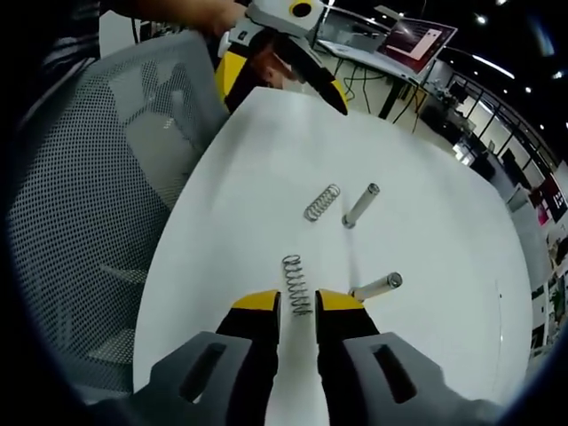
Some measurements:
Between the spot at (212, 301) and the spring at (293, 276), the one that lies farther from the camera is the spring at (293, 276).
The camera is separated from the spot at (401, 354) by 4.1 cm.
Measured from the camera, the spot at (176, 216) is 16.4 cm away.
